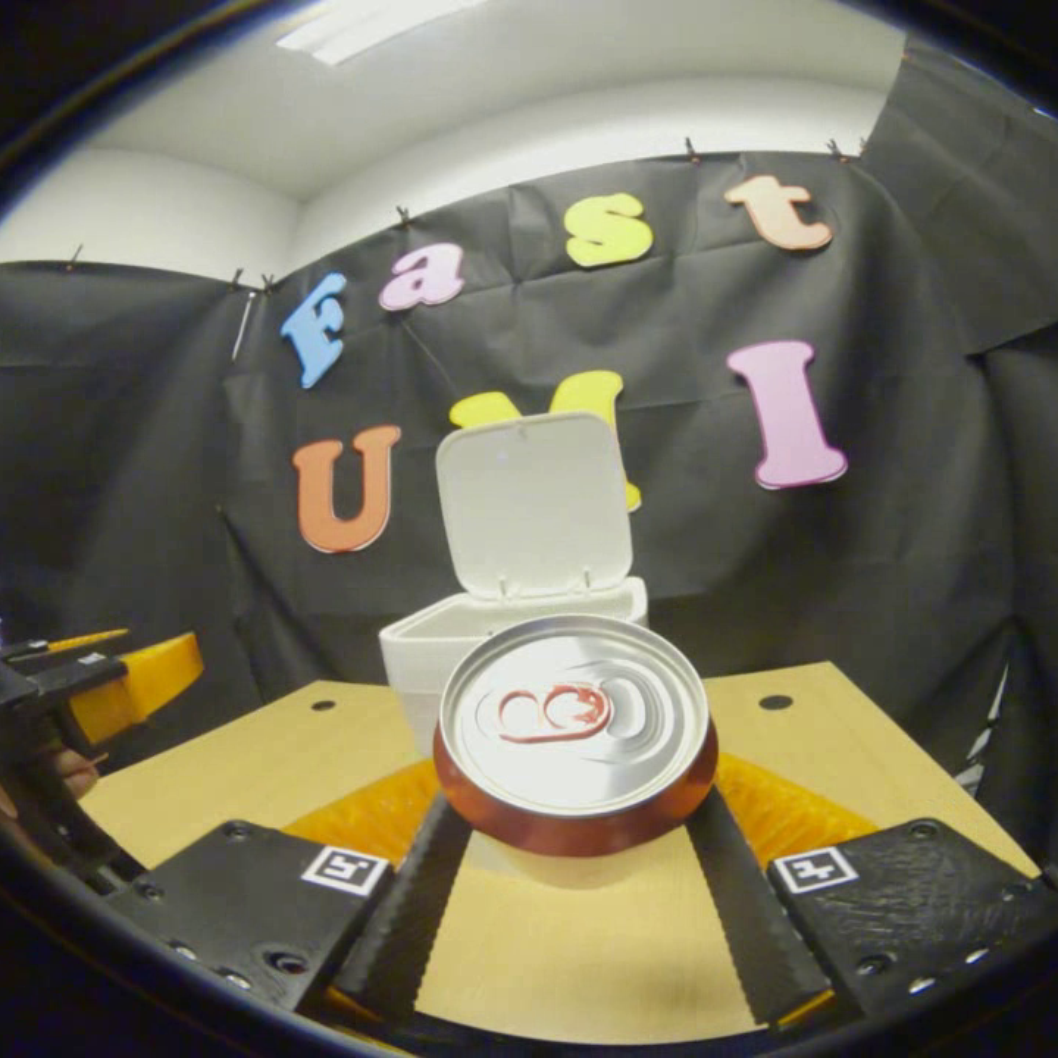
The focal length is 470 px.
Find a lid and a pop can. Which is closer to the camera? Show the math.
Lid: pixel (529, 472), depth ≈ 46.7 cm
Pop can: pixel (575, 732), depth ≈ 9.5 cm
Compare the depths: 9.5 < 46.7
Closer: pop can
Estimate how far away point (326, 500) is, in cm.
95.9
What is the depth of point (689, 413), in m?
0.80
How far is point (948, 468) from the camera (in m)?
0.65
